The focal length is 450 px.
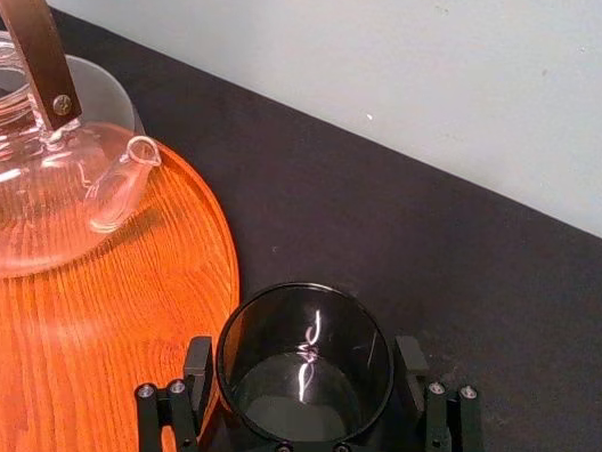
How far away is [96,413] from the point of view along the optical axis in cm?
19.9

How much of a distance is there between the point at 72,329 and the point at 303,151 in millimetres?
201

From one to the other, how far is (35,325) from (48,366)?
26 millimetres

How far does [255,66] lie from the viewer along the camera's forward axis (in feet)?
1.29

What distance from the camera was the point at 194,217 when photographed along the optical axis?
11.18 inches

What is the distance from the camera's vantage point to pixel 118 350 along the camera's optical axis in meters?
0.22

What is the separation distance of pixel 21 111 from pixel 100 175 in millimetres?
46

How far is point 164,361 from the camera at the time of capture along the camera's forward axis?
0.715 ft

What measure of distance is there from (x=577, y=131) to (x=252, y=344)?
0.23m

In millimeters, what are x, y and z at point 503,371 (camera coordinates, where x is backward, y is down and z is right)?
(-228, 73, 101)

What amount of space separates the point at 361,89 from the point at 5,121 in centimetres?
23.9

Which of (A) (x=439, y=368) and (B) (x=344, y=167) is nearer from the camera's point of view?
(A) (x=439, y=368)

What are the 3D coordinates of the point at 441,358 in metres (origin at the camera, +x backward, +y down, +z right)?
(-0.231, 0.067, 0.071)

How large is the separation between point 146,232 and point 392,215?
6.25 inches

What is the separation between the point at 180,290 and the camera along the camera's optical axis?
0.25m

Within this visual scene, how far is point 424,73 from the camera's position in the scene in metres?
0.31

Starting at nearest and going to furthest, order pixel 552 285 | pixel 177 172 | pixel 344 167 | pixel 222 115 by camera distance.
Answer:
pixel 552 285, pixel 177 172, pixel 344 167, pixel 222 115

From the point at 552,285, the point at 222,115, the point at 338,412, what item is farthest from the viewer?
the point at 222,115

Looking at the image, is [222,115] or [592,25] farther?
[222,115]

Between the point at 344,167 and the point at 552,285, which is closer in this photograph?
the point at 552,285

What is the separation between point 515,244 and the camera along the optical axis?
11.35 inches

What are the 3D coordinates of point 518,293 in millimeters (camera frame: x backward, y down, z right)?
(-261, 39, 125)

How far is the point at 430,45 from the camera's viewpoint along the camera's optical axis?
294mm
